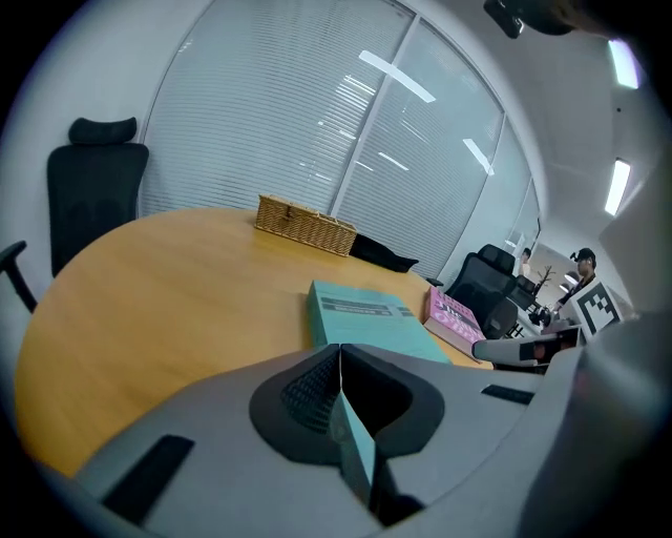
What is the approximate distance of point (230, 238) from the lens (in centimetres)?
31.6

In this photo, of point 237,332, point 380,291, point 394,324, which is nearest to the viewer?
point 237,332

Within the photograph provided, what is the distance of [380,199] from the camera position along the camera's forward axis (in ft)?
2.653

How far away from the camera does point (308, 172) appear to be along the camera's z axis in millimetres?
655

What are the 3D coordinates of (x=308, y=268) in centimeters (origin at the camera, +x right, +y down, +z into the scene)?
(-6.1, 0.0, 33.0)

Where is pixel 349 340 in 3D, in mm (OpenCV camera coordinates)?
(12, 74, 153)

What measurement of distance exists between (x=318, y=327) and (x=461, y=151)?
4.376 feet

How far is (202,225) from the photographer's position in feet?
1.029

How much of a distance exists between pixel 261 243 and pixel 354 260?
10.71 inches

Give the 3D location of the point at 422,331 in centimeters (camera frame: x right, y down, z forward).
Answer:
(12.7, 9.3, 21.0)

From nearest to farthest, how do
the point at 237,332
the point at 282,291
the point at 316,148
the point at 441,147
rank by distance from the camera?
the point at 237,332, the point at 282,291, the point at 316,148, the point at 441,147

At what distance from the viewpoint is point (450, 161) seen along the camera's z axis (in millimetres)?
776

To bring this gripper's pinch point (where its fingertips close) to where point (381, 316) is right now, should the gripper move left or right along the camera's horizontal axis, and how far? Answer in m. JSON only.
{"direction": "right", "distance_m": 0.054}

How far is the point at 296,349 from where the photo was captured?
0.512 ft

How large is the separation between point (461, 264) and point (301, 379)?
5.580 ft

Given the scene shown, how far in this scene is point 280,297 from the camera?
0.717 ft

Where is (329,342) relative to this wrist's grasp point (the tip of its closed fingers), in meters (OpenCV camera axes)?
(-0.016, 0.017, 0.034)

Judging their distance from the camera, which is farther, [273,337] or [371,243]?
[371,243]

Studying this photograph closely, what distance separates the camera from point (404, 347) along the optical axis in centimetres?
17.0

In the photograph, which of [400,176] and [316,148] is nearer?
[316,148]

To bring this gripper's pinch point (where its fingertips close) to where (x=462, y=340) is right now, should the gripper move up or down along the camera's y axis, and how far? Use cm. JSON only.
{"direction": "down", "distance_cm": 9.0}

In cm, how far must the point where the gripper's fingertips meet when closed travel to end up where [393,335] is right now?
10.0

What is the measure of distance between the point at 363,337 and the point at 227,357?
0.450 feet

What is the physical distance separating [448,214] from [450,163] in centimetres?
35.6

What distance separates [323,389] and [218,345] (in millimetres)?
113

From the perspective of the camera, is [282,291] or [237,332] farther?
[282,291]

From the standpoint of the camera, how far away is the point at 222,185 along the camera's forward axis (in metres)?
0.567
